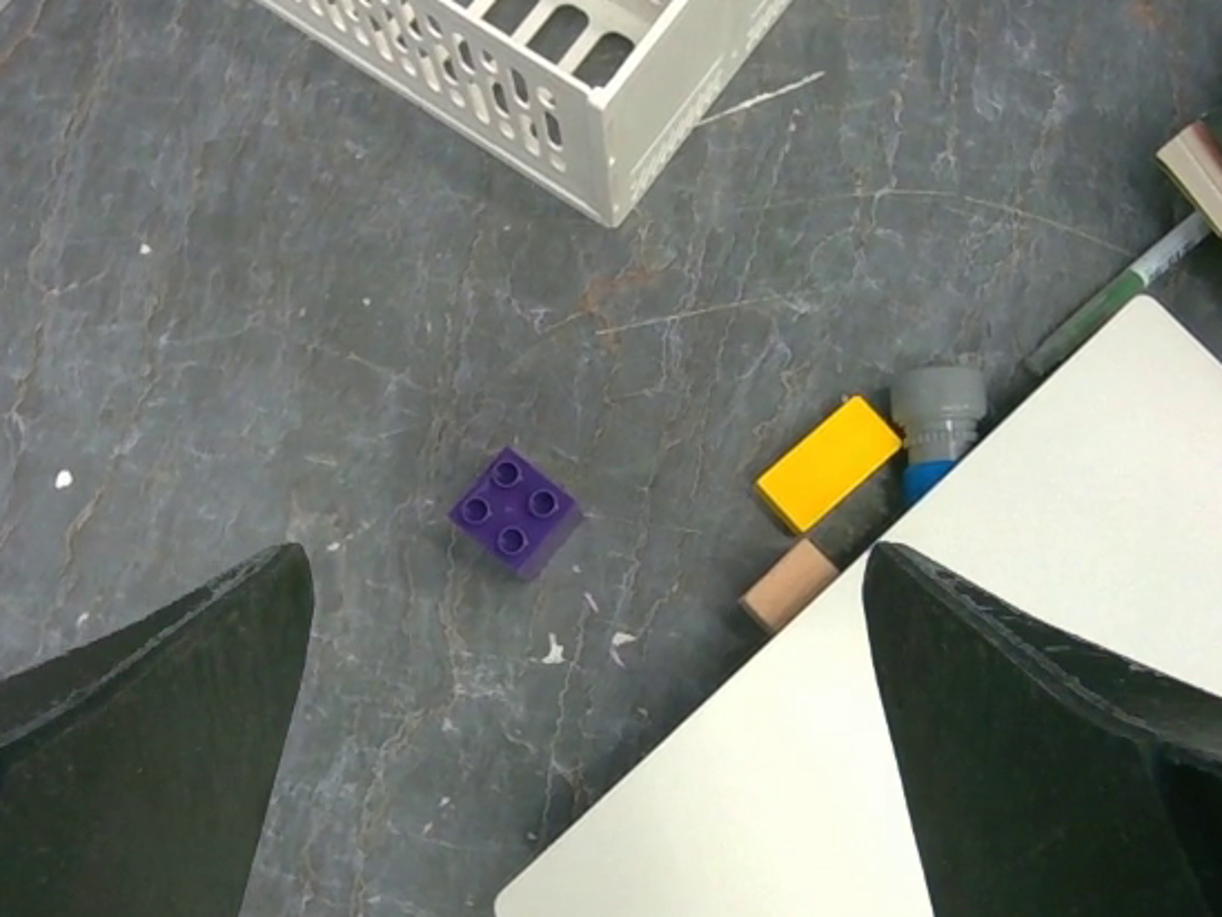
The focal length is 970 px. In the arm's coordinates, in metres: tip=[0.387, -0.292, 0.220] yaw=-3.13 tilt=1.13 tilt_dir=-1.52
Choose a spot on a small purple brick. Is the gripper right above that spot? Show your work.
Small purple brick: pixel (521, 515)
Spot straight below the gripper: (637, 640)
Offset right in the picture ~ -0.037 m
Offset up in the picture ~ 0.039 m
Picture right, in the arm's axes = (cos(yaw), sin(yaw)) = (cos(-3.13), sin(-3.13)) = (-1.000, -0.012)
Picture up, in the arm's axes = (-sin(yaw), cos(yaw)) = (0.012, -1.000)
Move = offset right * picture right + offset up * picture up = -0.037 * (-1.000, -0.012) + 0.039 * (0.012, -1.000) = (0.037, -0.039) m
Target = tip + move = (0.387, -0.292) + (0.037, -0.039) = (0.424, -0.331) m
Distance to move = sqrt(0.037**2 + (-0.039)**2) = 0.054 m
Lined up (within 0.02 m)? 0.054 >= 0.02, so no
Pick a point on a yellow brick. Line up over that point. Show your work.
Yellow brick: pixel (842, 452)
Spot straight below the gripper: (637, 640)
Offset right in the picture ~ 0.076 m
Offset up in the picture ~ 0.064 m
Picture right, in the arm's axes = (cos(yaw), sin(yaw)) = (cos(-3.13), sin(-3.13)) = (-1.000, -0.012)
Picture up, in the arm's axes = (-sin(yaw), cos(yaw)) = (0.012, -1.000)
Move = offset right * picture right + offset up * picture up = 0.076 * (-1.000, -0.012) + 0.064 * (0.012, -1.000) = (-0.075, -0.065) m
Target = tip + move = (0.387, -0.292) + (-0.075, -0.065) = (0.312, -0.357) m
Distance to move = sqrt((-0.075)**2 + (-0.065)**2) = 0.099 m
Already lined up (within 0.02 m)? 0.099 >= 0.02, so no
